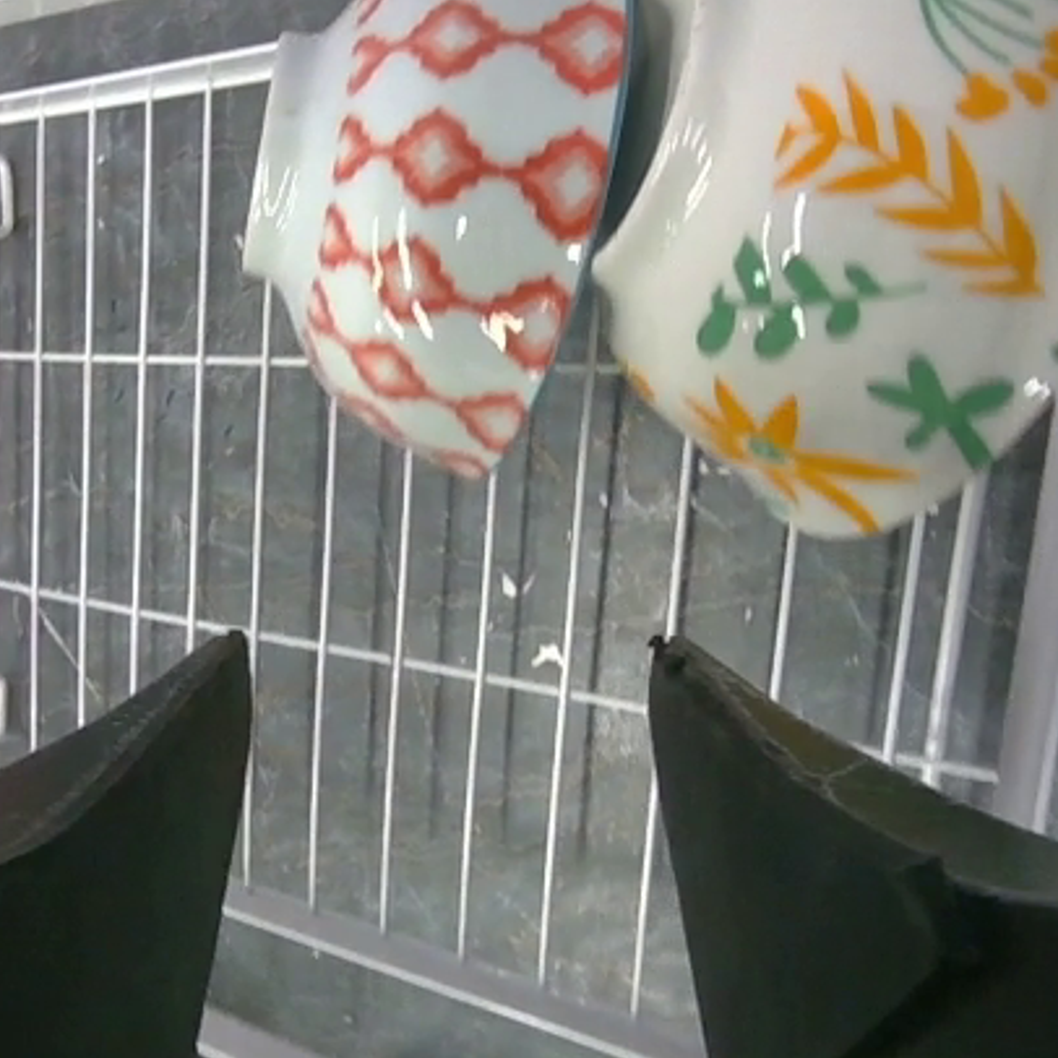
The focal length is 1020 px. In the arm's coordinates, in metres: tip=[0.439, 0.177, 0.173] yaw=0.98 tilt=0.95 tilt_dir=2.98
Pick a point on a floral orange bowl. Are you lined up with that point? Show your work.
Floral orange bowl: at (835, 272)
Where the gripper would land, going straight down: (734, 587)
Gap right in the picture ≈ 0.051 m
Gap up in the picture ≈ 0.056 m
Picture right, in the arm's axes = (cos(yaw), sin(yaw)) = (cos(0.98), sin(0.98)) = (0.557, 0.830)
Picture up, in the arm's axes = (-sin(yaw), cos(yaw)) = (-0.830, 0.557)
Move = gap right * picture right + gap up * picture up = 0.051 * (0.557, 0.830) + 0.056 * (-0.830, 0.557) = (-0.018, 0.074) m
Target = tip + move = (0.439, 0.177) + (-0.018, 0.074) = (0.421, 0.251) m
Length of the move = sqrt((-0.018)^2 + 0.074^2) = 0.076 m
Lined up (within 0.02 m)? 0.076 >= 0.02, so no
